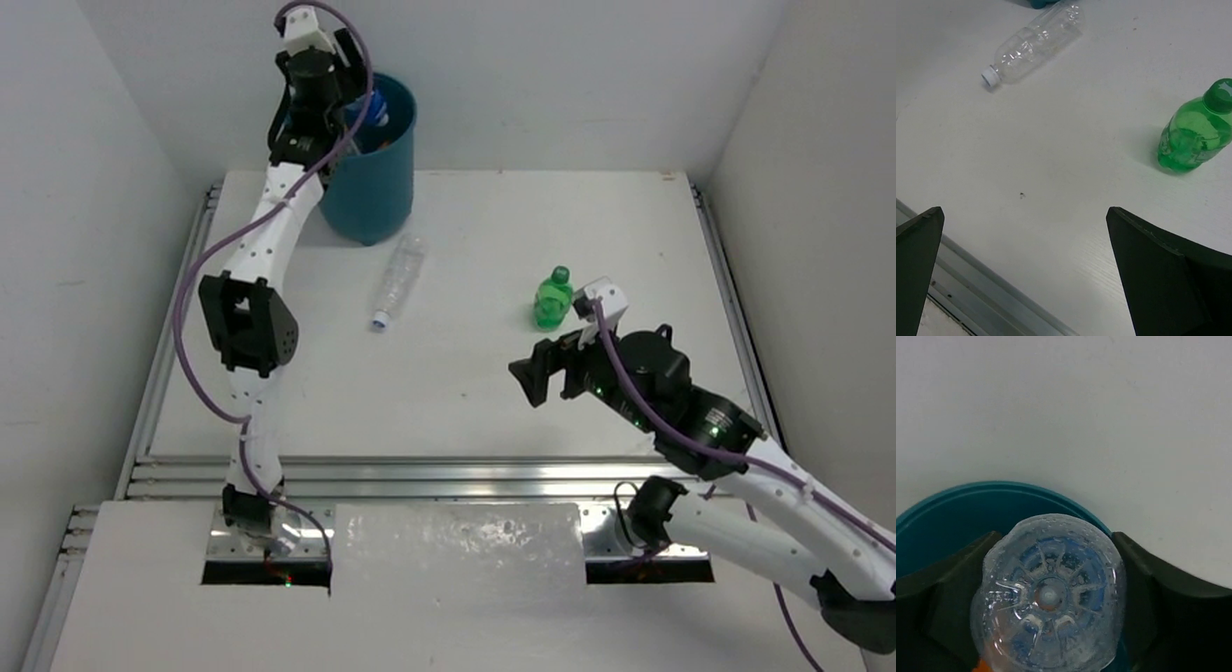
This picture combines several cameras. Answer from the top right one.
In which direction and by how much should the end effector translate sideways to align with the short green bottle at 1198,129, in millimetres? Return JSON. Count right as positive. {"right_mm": 193}
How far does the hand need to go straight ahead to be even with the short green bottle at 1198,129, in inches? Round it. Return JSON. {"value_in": 6}
